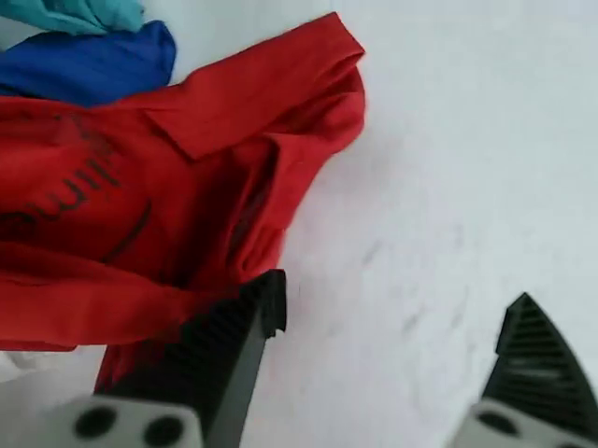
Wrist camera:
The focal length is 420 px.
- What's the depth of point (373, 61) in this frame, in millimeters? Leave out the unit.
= 230
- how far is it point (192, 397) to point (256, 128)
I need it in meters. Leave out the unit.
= 0.155
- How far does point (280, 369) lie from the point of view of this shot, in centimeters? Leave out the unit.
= 21.6
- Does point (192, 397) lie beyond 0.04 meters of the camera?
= Yes.
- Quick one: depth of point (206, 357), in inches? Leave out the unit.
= 3.7
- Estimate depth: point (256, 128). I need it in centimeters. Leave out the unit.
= 21.4
